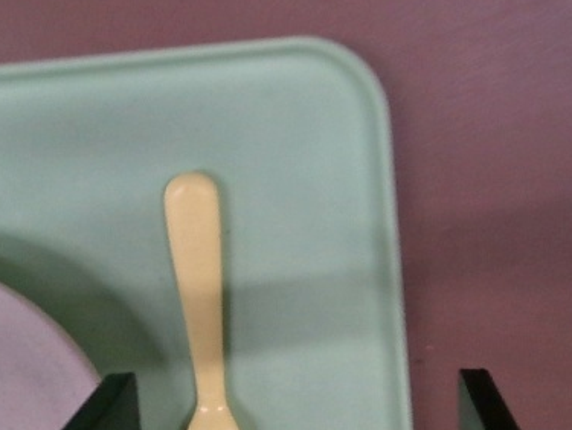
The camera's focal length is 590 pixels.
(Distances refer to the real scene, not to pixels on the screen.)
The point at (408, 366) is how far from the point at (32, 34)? about 0.210 m
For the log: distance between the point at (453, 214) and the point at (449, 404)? about 0.088 m
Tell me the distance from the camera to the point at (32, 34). about 0.240 m
